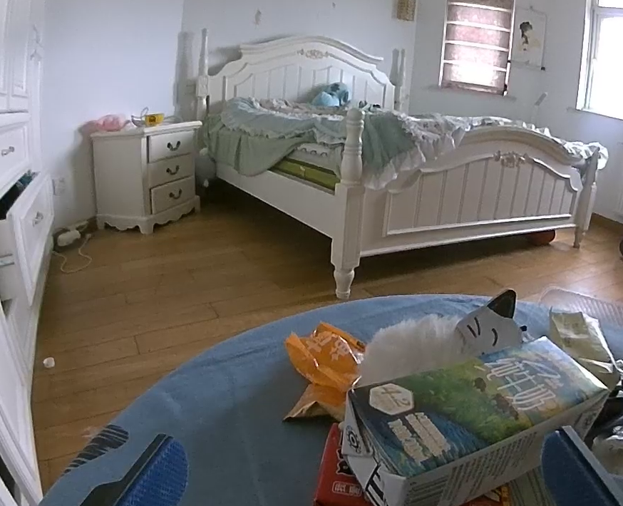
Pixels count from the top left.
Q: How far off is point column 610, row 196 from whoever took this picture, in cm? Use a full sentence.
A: The camera sees point column 610, row 196 at a depth of 304.9 cm.
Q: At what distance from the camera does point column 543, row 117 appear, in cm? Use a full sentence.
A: From the viewpoint of this photo, point column 543, row 117 is 351.7 cm away.
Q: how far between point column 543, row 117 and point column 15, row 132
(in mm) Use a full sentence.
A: The distance from point column 543, row 117 to point column 15, row 132 is 3951 mm.
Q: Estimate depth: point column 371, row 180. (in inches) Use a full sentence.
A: The z-distance from the camera to point column 371, row 180 is 60.6 in.
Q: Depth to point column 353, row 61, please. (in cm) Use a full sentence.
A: Along the camera's viewing axis, point column 353, row 61 is 351.4 cm out.
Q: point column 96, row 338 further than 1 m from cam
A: Yes
